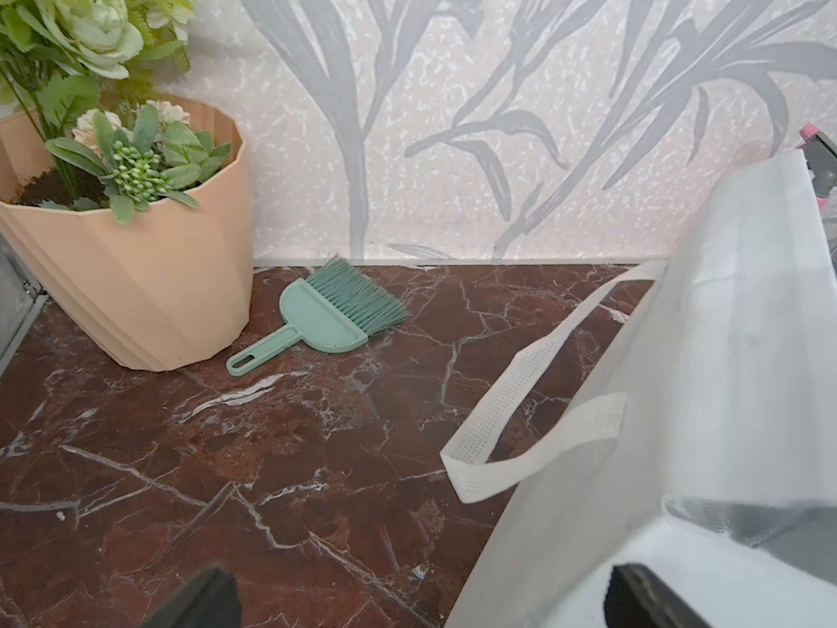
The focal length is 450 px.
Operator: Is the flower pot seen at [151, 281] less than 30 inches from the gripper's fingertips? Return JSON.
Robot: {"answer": true}
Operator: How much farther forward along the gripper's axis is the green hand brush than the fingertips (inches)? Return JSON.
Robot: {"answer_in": 16.2}
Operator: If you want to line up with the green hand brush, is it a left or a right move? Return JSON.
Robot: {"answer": "left"}
